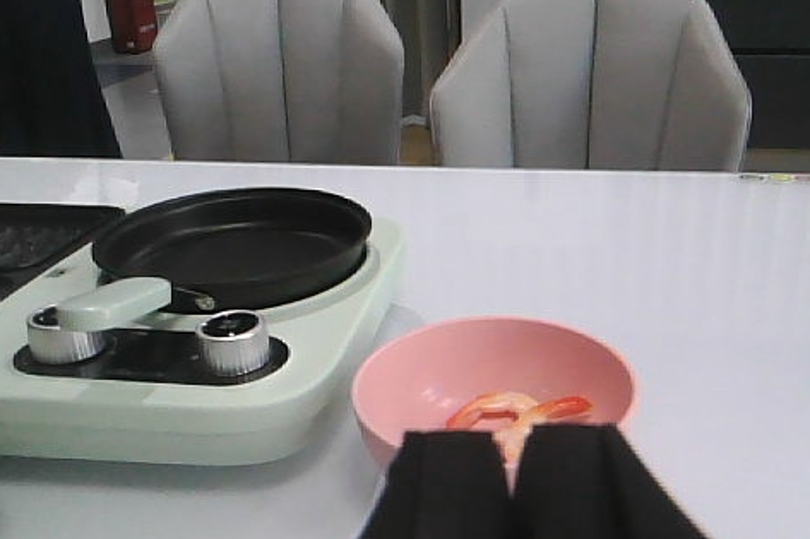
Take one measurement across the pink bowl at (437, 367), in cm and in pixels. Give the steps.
Real span ≈ 13.3 cm
Edges: (355, 405), (621, 356)
Span in pixels = √((621 − 355)² + (405 − 356)²) = 270 px
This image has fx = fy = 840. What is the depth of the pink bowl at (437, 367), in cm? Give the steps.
Distance = focal length × real span ÷ span in pixels = 840 × 13.3 ÷ 270 = 41.4 cm
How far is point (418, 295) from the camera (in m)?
0.622
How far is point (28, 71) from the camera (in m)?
2.138
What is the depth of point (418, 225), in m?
0.757
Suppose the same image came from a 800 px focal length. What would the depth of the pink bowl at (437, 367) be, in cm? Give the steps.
Distance = focal length × real span ÷ span in pixels = 800 × 13.3 ÷ 270 = 39.4 cm
